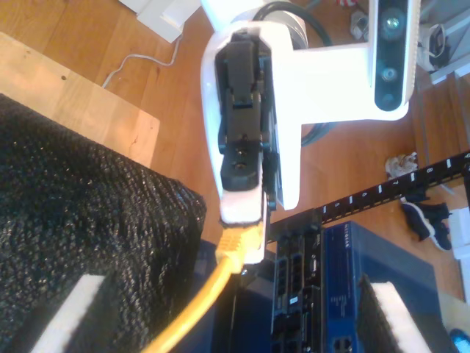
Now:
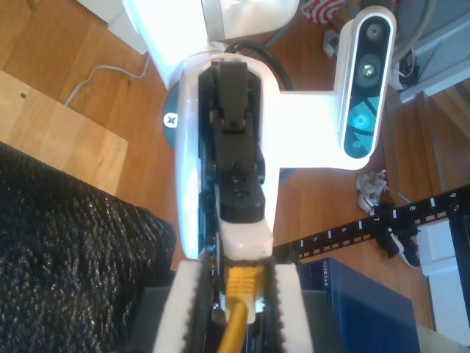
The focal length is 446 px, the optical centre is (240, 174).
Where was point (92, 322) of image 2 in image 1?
[132, 280]
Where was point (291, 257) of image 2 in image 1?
[313, 222]
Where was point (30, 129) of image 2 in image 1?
[71, 109]
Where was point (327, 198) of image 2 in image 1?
[356, 181]
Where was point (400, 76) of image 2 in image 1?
[430, 56]
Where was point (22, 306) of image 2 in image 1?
[69, 264]
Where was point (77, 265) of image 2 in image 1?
[117, 229]
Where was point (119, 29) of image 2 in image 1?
[147, 18]
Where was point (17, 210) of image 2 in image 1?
[63, 178]
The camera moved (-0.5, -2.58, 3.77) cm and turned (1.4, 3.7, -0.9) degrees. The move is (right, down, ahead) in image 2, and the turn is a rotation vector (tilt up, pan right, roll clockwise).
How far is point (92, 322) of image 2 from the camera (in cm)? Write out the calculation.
Same point in image 1: (132, 280)
Lens distortion: small
Without the rotation = (132, 280) rotated by (-1.4, -3.7, 0.9) degrees = (98, 292)
Shift in y = 292 - 322 = -30 px
Pixels from centre = 292 - 174 = 118 px
Depth = (focal length * move down - pixels from centre * move ahead) / shift = (446 * (-2.58) - 118 * 3.77) / (-30) = (-1150.68 - 444.86) / (-30) = -1595.54 / (-30) = 53.2 cm
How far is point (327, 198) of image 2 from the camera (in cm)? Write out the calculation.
Same point in image 1: (356, 181)
Lens distortion: small
Without the rotation = (356, 181) rotated by (-1.4, -3.7, 0.9) degrees = (326, 193)
Shift in y = 193 - 198 = -5 px, too small to triangulate
Depth ≈ 260.4 cm
